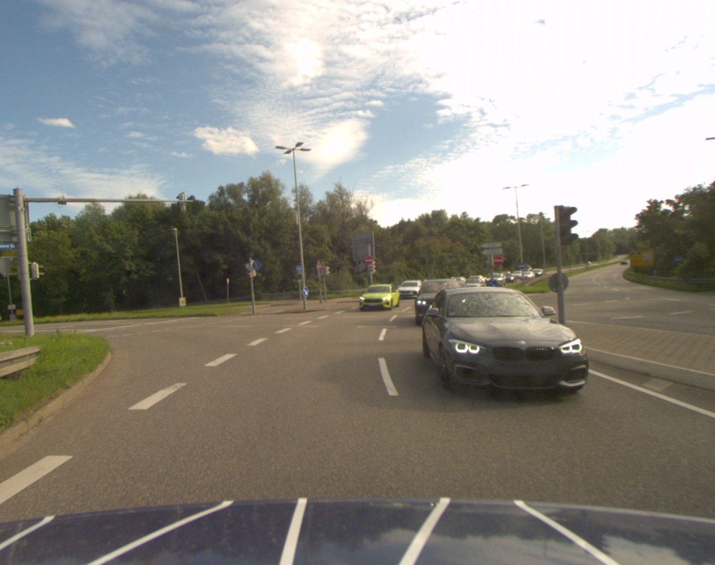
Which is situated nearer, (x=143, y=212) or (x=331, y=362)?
(x=331, y=362)

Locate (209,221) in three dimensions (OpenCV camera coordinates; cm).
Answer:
(-1735, -703, 4671)

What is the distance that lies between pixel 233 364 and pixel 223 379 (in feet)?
4.56

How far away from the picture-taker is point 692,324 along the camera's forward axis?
14.2m

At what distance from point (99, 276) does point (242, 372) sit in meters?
53.4

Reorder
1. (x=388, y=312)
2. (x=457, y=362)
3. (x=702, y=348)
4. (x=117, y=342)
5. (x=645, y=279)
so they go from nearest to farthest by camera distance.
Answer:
(x=457, y=362)
(x=702, y=348)
(x=117, y=342)
(x=388, y=312)
(x=645, y=279)

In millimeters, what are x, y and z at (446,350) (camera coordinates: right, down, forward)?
(1235, 1004, 6401)

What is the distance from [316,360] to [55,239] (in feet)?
167

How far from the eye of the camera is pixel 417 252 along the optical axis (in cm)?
7539

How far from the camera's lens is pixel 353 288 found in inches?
2290

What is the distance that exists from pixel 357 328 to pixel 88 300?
59.4 meters

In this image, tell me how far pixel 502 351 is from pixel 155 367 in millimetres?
6704

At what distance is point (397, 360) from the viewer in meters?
8.99

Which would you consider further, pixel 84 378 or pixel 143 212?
pixel 143 212

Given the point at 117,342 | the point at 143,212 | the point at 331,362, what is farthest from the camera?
the point at 143,212

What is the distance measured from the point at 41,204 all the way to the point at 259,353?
11059mm

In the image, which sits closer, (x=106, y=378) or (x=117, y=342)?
(x=106, y=378)

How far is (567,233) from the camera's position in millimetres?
12626

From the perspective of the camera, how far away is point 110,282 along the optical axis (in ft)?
171

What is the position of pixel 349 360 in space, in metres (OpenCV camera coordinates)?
(-0.25, 1.67, 9.08)

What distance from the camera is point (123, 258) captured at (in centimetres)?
4239

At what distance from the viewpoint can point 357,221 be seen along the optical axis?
72238 mm

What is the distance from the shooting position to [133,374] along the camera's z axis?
24.9ft
